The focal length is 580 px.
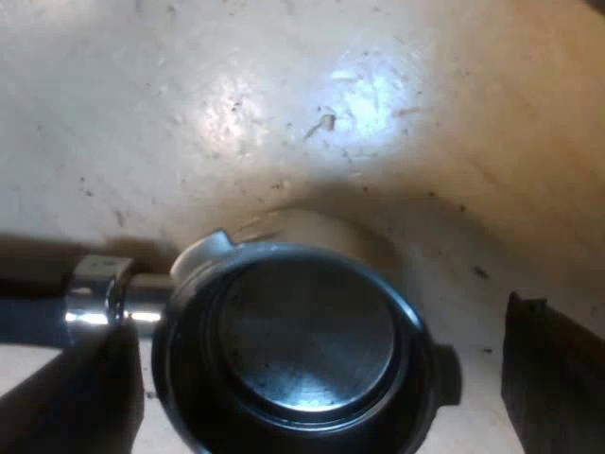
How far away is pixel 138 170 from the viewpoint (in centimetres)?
15.4

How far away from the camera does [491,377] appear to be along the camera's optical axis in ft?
0.50

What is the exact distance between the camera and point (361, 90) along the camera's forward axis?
0.447 ft

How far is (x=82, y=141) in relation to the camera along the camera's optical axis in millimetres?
155

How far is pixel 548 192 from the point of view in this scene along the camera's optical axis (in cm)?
13.5

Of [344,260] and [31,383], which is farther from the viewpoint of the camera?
[344,260]

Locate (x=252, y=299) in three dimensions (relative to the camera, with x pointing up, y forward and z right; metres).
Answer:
(-0.016, 0.151, -0.015)

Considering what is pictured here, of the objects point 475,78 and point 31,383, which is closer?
point 31,383

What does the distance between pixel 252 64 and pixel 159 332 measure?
66 millimetres

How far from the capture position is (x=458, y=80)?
0.431 ft

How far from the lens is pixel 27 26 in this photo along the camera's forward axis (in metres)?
0.15

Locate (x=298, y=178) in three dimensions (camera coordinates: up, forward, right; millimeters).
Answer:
(15, 146, -3)

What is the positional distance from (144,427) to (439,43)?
141mm

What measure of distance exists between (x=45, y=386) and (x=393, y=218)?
8.8cm

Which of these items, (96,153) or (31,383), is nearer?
(31,383)

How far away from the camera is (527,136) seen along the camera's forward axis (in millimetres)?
132

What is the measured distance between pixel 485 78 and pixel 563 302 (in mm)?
57

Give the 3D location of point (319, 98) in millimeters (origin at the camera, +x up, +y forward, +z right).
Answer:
(33, 139, 2)

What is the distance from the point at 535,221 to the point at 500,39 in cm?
4.3

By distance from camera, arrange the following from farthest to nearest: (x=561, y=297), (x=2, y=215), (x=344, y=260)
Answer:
(x=2, y=215) → (x=561, y=297) → (x=344, y=260)

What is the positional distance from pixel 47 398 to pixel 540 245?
0.11 metres

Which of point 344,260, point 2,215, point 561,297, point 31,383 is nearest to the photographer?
point 31,383

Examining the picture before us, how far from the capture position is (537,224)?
0.452 ft
